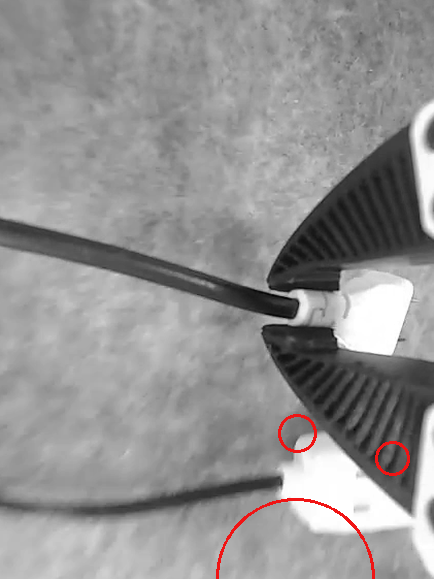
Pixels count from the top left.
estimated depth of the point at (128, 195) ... 18 centimeters
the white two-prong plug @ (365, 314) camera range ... 14 centimeters
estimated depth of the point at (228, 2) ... 18 centimeters
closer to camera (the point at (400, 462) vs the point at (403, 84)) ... the point at (400, 462)
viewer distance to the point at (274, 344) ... 13 centimeters
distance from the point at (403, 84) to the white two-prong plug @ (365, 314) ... 11 centimeters
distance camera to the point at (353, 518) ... 17 centimeters
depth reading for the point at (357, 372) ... 10 centimeters
